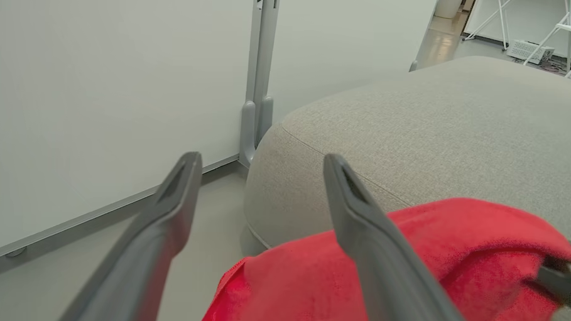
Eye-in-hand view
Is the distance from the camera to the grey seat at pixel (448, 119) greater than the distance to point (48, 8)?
yes

